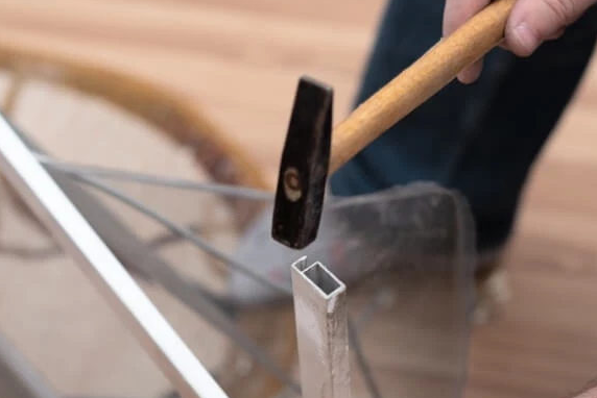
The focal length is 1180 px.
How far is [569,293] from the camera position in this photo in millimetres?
1115

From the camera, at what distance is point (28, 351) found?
3.28ft

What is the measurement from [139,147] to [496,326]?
1.37ft

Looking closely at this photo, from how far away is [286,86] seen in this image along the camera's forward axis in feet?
4.29

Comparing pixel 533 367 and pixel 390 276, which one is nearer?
pixel 390 276

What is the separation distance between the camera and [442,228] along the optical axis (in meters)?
0.66

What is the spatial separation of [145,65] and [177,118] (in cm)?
10

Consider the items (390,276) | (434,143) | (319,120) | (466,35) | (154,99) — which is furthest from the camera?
(154,99)

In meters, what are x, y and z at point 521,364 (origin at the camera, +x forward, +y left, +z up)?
(1.05, -0.20, -0.15)

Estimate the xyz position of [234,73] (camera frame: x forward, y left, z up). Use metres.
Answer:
(1.33, 0.07, 0.14)

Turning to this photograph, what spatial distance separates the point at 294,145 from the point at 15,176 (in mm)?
206

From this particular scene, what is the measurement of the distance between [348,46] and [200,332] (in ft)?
2.14

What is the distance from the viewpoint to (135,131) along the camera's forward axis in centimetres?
125

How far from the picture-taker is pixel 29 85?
1294 millimetres

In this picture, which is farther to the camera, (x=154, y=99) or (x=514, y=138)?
(x=154, y=99)

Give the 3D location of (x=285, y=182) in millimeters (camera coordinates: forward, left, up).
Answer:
(476, 5, 6)

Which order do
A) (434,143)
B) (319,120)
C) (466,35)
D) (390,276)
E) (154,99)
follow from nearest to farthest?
(319,120) → (466,35) → (390,276) → (434,143) → (154,99)

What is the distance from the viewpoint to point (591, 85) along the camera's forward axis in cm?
130

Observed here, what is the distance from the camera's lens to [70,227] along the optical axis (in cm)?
59

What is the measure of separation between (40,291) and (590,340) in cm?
50

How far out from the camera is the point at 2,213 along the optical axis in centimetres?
106

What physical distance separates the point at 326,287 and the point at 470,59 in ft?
0.42

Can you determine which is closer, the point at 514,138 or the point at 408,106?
the point at 408,106
